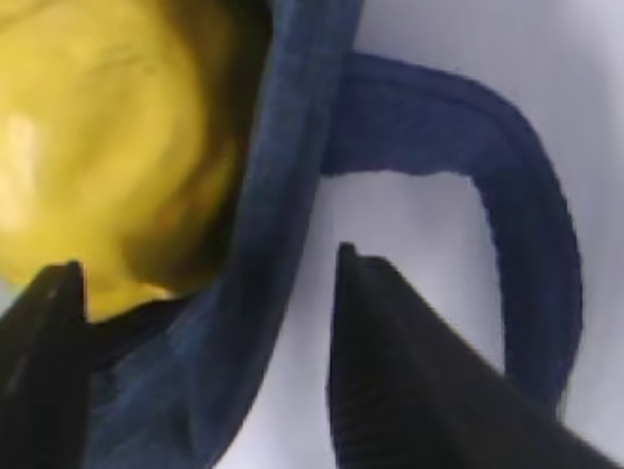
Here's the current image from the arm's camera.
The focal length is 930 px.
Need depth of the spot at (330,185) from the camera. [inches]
about 9.5 inches
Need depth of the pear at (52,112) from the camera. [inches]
about 4.9 inches
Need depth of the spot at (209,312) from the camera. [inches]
about 5.2 inches
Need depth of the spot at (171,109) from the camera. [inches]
about 5.1 inches
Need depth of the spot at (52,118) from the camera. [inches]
about 4.9 inches
